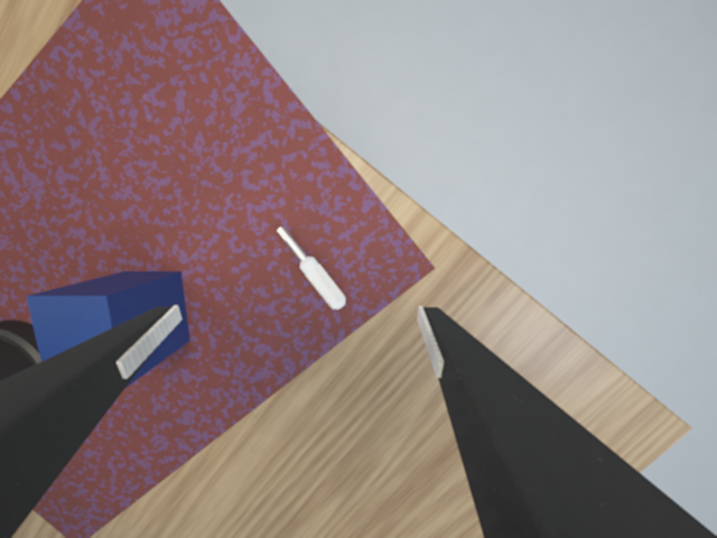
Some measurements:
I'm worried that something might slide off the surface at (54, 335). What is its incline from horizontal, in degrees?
0
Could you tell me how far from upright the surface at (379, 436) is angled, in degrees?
90
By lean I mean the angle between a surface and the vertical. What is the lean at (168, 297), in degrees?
0
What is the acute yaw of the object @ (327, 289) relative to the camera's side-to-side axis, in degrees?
53
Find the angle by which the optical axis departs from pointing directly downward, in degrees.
11
